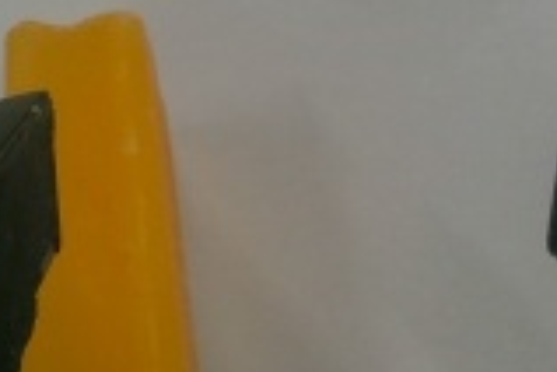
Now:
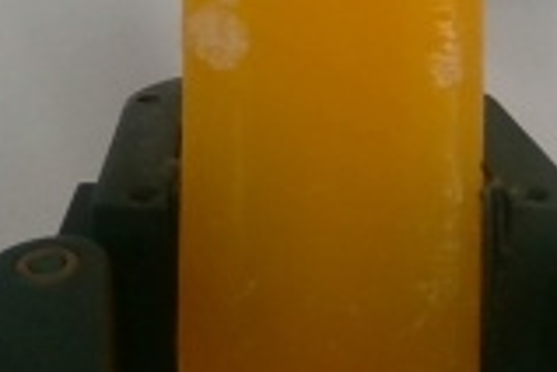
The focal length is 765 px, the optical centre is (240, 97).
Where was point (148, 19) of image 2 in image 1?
[302, 16]
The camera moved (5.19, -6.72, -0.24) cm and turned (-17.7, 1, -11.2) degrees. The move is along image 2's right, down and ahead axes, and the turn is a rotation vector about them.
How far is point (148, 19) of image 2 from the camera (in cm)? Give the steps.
Match in image 1: (302, 16)
Lens distortion: small
Without the rotation = (302, 16) rotated by (17.7, -1, 11.2) degrees = (333, -223)
Parallax in y = -223 − 19 = -242 px
Pixels from centre = -223 − 97 = -320 px
Depth = (focal length × move down − pixels from centre × move ahead) ÷ parallax = (765 × (-6.72) − (-320) × (-0.24)) ÷ (-242) = (-5140.8 − 76.8) ÷ (-242) = -5217.6 ÷ (-242) = 21.6 cm
